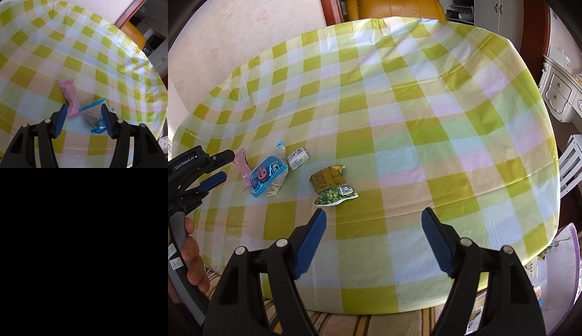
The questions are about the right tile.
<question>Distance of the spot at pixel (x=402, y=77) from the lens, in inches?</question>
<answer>12 in</answer>
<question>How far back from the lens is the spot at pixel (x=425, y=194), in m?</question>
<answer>0.18 m</answer>
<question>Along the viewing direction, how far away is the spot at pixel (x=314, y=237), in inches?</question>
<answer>3 in</answer>
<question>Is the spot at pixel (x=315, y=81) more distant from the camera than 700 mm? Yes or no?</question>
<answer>no</answer>
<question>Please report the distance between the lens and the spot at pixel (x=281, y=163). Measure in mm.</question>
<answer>178 mm</answer>
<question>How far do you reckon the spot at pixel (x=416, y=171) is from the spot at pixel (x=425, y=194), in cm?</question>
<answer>3 cm</answer>
